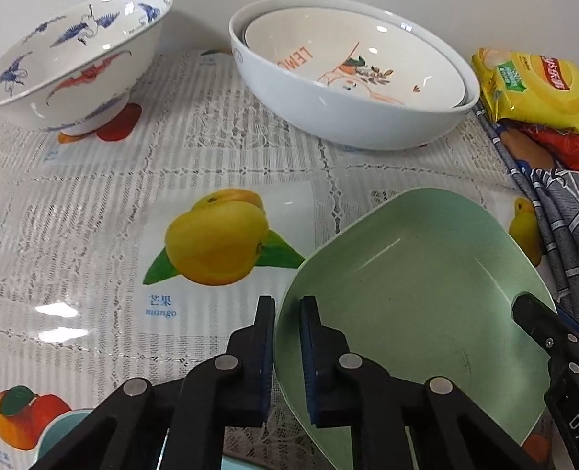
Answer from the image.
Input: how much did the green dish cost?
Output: can't tell that from the photo
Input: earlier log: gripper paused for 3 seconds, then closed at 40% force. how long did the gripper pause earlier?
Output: 3 seconds
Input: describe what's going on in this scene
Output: a black gripper is reaching over a table covered with a pale, fruit-print tablecloth. there's a shallow green dish by the gripper, white bowls with painted designs at the top, and part of a blue-green rim at the bottom left. a yellow packet and some dark patterned fabric are over on the right.
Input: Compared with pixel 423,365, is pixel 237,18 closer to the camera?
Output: No.
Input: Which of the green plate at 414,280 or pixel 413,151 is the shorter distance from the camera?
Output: For the green plate at 414,280 versus pixel 413,151, closer to the camera is the green plate at 414,280.
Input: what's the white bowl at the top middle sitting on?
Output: it's sitting on the tablecloth with fruit printed on it.
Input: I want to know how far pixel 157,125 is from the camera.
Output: In camera coordinates, pixel 157,125 has a depth of 20.3 cm.
